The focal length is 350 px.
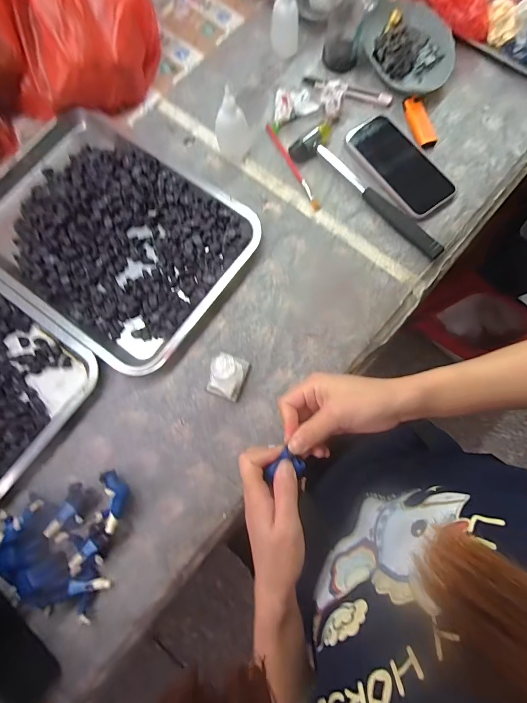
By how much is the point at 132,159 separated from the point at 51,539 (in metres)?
0.48

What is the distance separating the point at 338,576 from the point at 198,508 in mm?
171

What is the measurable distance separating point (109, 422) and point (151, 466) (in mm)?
76

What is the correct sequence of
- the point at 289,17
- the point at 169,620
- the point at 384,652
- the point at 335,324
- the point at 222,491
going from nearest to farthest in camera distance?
1. the point at 384,652
2. the point at 222,491
3. the point at 335,324
4. the point at 289,17
5. the point at 169,620

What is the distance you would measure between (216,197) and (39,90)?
0.27 m

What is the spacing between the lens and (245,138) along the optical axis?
0.46 m

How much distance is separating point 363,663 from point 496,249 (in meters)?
0.74

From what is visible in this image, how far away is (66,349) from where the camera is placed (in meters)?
0.43

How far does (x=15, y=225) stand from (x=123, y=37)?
0.924 feet

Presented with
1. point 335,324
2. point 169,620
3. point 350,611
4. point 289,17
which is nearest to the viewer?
point 350,611

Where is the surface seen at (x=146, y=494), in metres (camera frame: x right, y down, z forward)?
(-0.135, 0.165, 0.402)

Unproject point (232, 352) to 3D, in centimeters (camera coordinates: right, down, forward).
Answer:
(-3.9, 0.0, 43.4)

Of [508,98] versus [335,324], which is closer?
[335,324]

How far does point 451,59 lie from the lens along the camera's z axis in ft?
1.62

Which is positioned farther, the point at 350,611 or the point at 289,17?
the point at 289,17

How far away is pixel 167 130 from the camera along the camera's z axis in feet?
1.63

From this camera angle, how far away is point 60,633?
382 millimetres

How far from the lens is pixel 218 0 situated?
1.801ft

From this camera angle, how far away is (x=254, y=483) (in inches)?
11.49

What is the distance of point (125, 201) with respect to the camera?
46.3 centimetres

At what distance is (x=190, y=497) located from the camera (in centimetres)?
40.1

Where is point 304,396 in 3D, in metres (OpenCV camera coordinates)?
(0.038, 0.041, 0.317)

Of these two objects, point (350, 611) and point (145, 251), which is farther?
point (145, 251)
